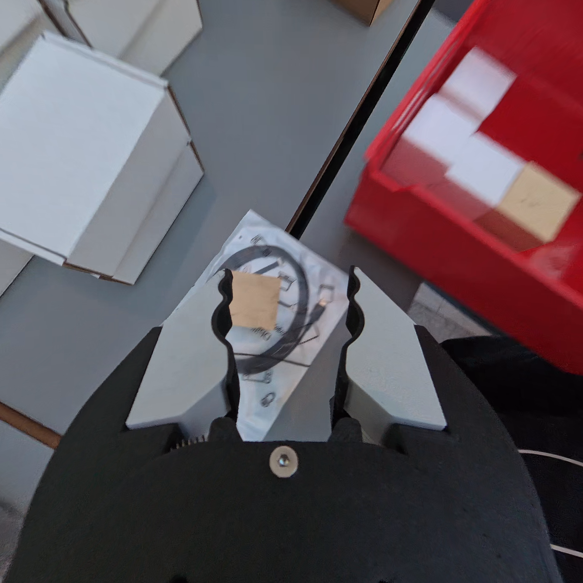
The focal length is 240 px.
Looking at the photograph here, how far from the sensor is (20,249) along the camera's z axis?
9.98 inches

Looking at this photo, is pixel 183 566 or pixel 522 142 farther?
pixel 522 142

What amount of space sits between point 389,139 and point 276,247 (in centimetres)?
15.5

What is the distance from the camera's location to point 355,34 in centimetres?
33.6

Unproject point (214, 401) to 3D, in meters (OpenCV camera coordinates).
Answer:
(-0.022, 0.031, 0.069)

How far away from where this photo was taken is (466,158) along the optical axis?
20.7 centimetres

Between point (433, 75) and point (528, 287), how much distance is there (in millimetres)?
168

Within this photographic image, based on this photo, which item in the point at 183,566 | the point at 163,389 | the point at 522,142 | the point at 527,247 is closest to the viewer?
the point at 183,566

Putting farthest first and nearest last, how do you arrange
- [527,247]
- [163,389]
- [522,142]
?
[522,142]
[527,247]
[163,389]

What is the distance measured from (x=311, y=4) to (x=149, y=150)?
0.343 meters

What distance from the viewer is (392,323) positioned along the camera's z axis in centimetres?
9.1

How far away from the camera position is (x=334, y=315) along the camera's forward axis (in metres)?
0.287

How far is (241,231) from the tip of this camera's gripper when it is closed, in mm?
161

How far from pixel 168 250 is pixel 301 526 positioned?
0.294 metres

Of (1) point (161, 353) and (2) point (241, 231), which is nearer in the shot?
(1) point (161, 353)

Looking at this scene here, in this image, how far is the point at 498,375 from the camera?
0.318 meters

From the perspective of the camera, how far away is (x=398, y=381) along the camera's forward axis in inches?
2.77

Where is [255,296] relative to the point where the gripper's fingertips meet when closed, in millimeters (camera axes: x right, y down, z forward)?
(-34, 19, 80)

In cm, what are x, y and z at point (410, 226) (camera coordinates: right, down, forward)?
(9.0, -4.9, 18.5)

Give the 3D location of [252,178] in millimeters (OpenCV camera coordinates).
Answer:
(-48, -139, 301)

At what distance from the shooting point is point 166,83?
0.188 m

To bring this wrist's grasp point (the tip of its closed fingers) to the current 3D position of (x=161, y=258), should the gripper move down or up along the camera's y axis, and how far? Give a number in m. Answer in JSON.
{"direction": "up", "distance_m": 0.024}

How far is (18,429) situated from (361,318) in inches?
13.67

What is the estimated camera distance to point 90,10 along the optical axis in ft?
0.672

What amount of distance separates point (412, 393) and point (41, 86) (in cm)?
30.9

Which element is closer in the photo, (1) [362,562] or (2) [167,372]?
(1) [362,562]

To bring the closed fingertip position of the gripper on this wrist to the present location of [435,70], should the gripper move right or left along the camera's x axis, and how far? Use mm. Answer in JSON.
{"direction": "right", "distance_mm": 104}
